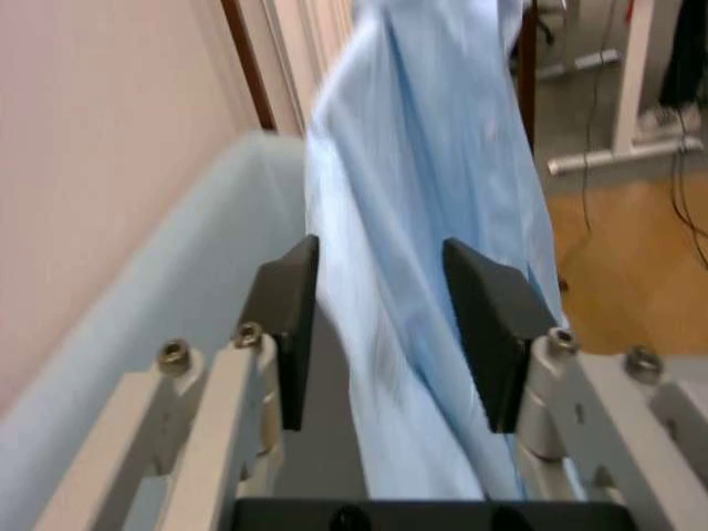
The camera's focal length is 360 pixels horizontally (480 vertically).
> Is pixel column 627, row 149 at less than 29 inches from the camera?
No.
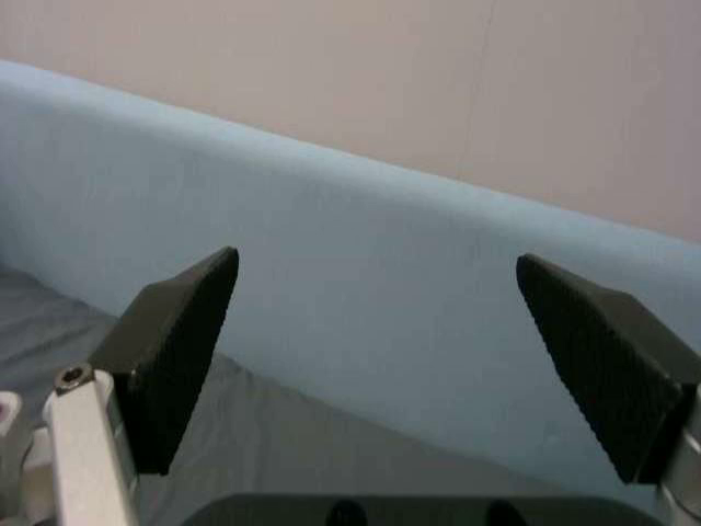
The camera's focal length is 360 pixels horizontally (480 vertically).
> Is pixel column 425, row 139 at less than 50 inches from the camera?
Yes.
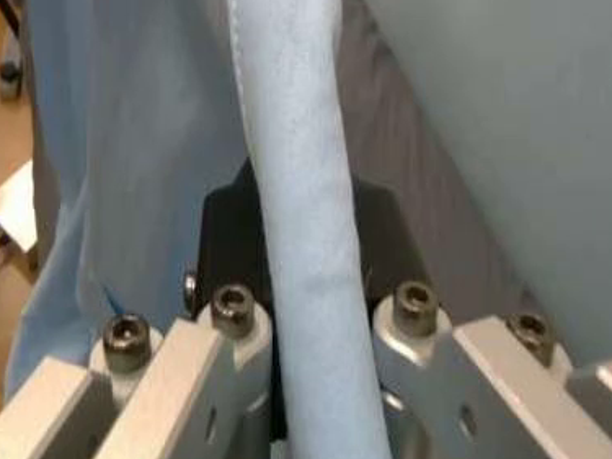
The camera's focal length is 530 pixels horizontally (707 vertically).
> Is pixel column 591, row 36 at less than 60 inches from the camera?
Yes.
